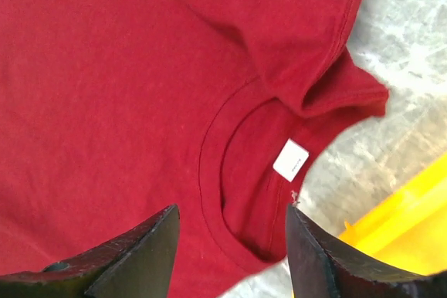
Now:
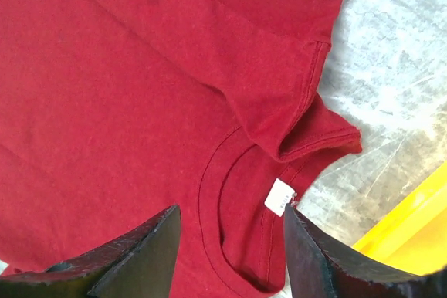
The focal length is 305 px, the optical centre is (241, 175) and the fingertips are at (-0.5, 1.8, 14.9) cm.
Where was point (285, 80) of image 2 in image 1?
[315, 22]
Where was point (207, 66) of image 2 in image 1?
[225, 1]
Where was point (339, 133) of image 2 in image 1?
[368, 90]
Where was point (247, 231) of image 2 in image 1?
[251, 196]
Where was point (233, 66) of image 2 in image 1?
[256, 2]
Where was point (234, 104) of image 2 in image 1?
[253, 47]
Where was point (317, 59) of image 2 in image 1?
[352, 2]
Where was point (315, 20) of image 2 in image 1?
out of view
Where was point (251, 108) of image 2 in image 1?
[272, 53]
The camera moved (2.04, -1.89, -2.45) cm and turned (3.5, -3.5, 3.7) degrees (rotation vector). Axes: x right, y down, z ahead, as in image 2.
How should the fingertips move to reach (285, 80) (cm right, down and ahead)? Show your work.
Match in image 1: (315, 22)
Lens distortion: small
With the camera's turn undone = (315, 22) rotated by (-3.5, 3.5, -3.7) degrees = (323, 38)
Shift in y = 38 - 80 = -42 px
Pixels from centre = 38 - 175 = -137 px
Depth = (focal length * move down - pixels from centre * move ahead) / shift = (305 * (-1.89) - (-137) * (-2.45)) / (-42) = (-576.45 - 335.65) / (-42) = -912.1 / (-42) = 21.7 cm
Right of the camera = (x - centre x) * depth / focal length = (285 - 241) * 21.7 / 305 = 3.1 cm
Down from the camera = (y - centre y) * depth / focal length = (80 - 175) * 21.7 / 305 = -6.8 cm
From the fingertips = (right, down, depth) - fingertips = (3.1, -6.8, 21.7) - (-0.5, 1.8, 14.9) = (3.6, -8.6, 6.8) cm
Between the fingers? no
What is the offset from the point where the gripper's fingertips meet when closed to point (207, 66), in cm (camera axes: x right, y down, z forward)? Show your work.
Match in image 1: (225, 1)
Lens distortion: small
With the camera's turn undone = (225, 1) rotated by (-3.5, 3.5, -3.7) degrees = (234, 26)
Shift in y = 26 - 66 = -40 px
Pixels from centre = 26 - 175 = -149 px
Depth = (focal length * move down - pixels from centre * move ahead) / shift = (305 * (-1.89) - (-149) * (-2.45)) / (-40) = (-576.45 - 365.05) / (-40) = -941.5 / (-40) = 23.5 cm
Right of the camera = (x - centre x) * depth / focal length = (207 - 241) * 23.5 / 305 = -2.6 cm
Down from the camera = (y - centre y) * depth / focal length = (66 - 175) * 23.5 / 305 = -8.4 cm
From the fingertips = (right, down, depth) - fingertips = (-2.6, -8.4, 23.5) - (-0.5, 1.8, 14.9) = (-2.1, -10.2, 8.6) cm
Between the fingers? no
